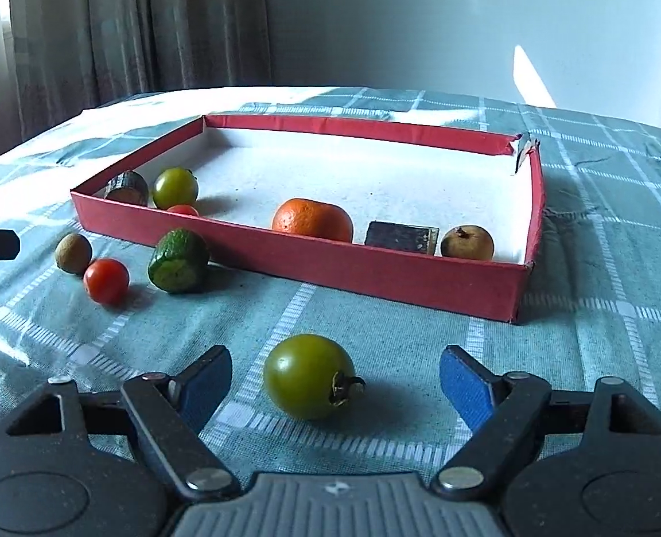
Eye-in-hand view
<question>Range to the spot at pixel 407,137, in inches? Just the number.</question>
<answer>13.9</answer>
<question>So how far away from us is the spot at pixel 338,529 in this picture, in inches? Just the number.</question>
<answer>1.9</answer>
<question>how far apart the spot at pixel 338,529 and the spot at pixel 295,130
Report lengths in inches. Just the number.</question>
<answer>14.8</answer>
